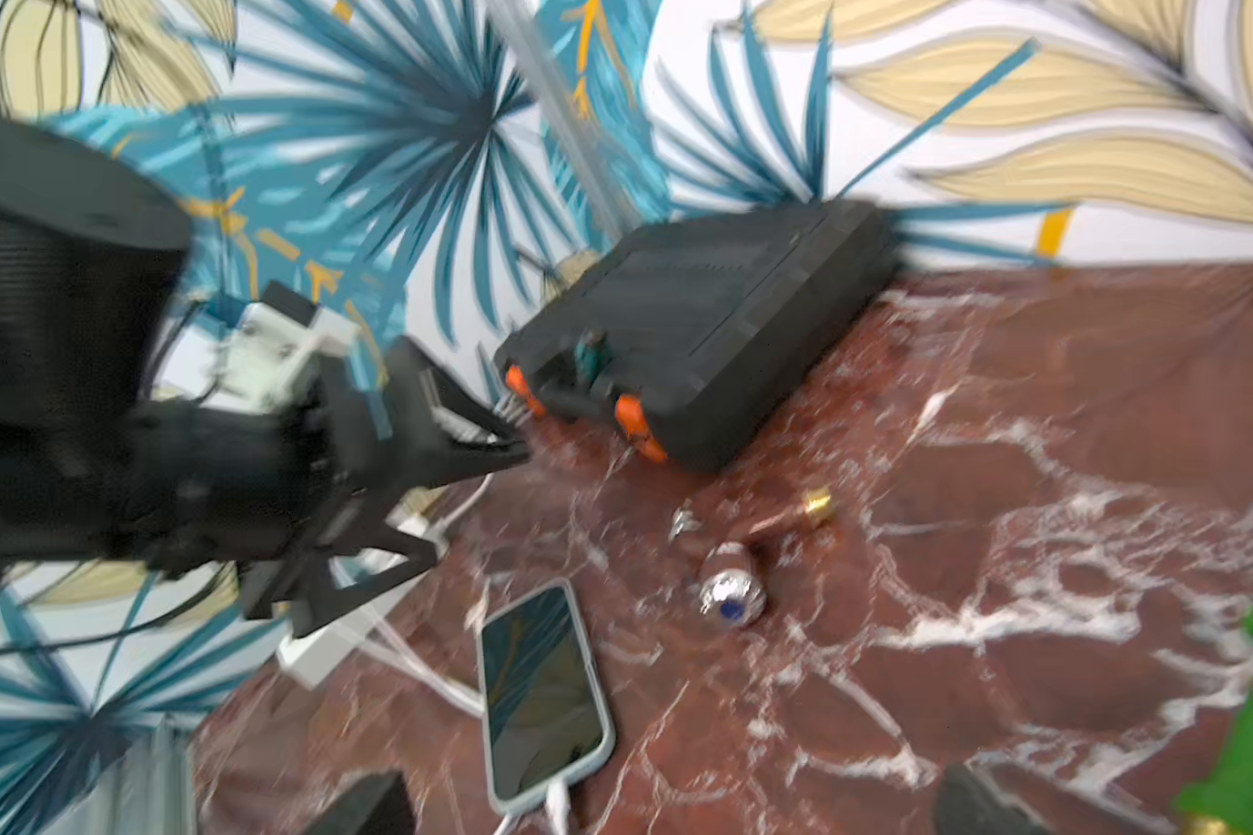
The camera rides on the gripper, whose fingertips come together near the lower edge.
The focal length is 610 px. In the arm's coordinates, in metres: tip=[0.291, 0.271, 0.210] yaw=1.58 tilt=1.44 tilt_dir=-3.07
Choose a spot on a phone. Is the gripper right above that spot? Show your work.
Phone: pixel (545, 689)
Going straight down, the gripper lands: below the picture
Error right in the picture ≈ -0.182 m
Error up in the picture ≈ 0.200 m
Picture right, in the arm's axes = (cos(yaw), sin(yaw)) = (cos(1.58), sin(1.58)) = (-0.009, 1.000)
Picture up, in the arm's axes = (-sin(yaw), cos(yaw)) = (-1.000, -0.009)
Move = error right · picture right + error up · picture up = -0.182 · (-0.009, 1.000) + 0.200 · (-1.000, -0.009) = (-0.198, -0.184) m
Goal = tip + move = (0.291, 0.271) + (-0.198, -0.184) = (0.093, 0.087) m
Distance to move = √((-0.198)² + (-0.184)²) = 0.270 m
Lined up (within 0.02 m)? 0.270 ≥ 0.02, so no
